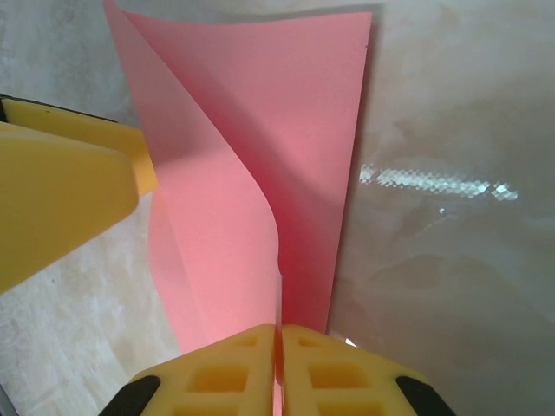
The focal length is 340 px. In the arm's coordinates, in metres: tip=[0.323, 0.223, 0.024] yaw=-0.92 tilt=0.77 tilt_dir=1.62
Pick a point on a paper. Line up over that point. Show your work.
Paper: at (247, 106)
Where the gripper would land: (306, 326)
Gap right in the picture ≈ -0.019 m
Gap up in the picture ≈ 0.067 m
Picture right, in the arm's axes = (cos(yaw), sin(yaw)) = (cos(-0.92), sin(-0.92)) = (0.606, -0.796)
Picture up, in the arm's axes = (-sin(yaw), cos(yaw)) = (0.796, 0.606)
Move = gap right · picture right + gap up · picture up = -0.019 · (0.606, -0.796) + 0.067 · (0.796, 0.606) = (0.042, 0.056) m
Goal = tip + move = (0.323, 0.223) + (0.042, 0.056) = (0.365, 0.279) m
Distance to move = √(0.042² + 0.056²) = 0.070 m
Lined up before moving (within 0.02 m)? 0.070 ≥ 0.02, so no
